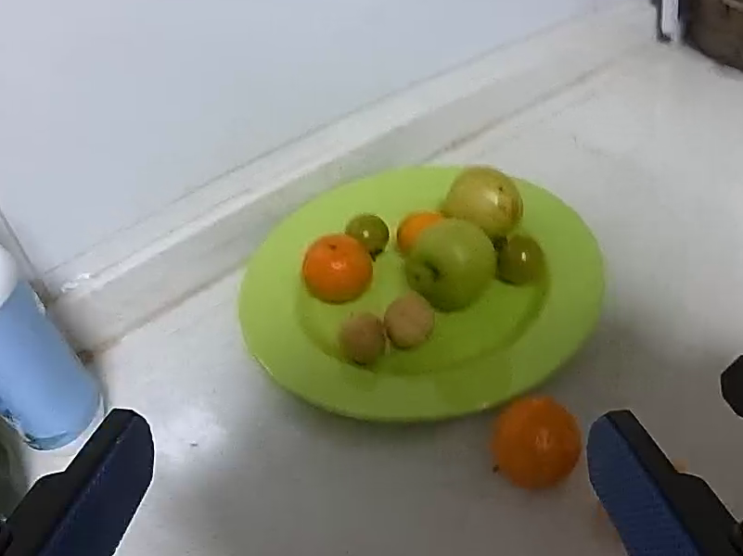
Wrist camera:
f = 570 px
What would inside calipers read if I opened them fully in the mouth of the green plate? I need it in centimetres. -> 20
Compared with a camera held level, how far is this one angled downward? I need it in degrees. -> 41
